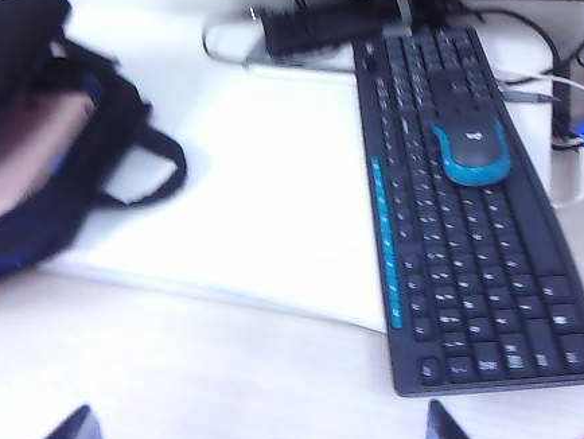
(1) How big is the sideways gap from the hand to the mouse, and which way?
Solution: Right by 12.5 centimetres
(2) What lateral offset separates the keyboard seen at (487, 311) from the gripper's fingertips?
Solution: Right by 12.1 centimetres
(3) Distance from the jaw tips to the mouse along the approach axis?
Solution: 39.1 centimetres
(4) Report the distance the keyboard seen at (487, 311) lies ahead of the fingertips along the gripper's heading.
Solution: 26.5 centimetres
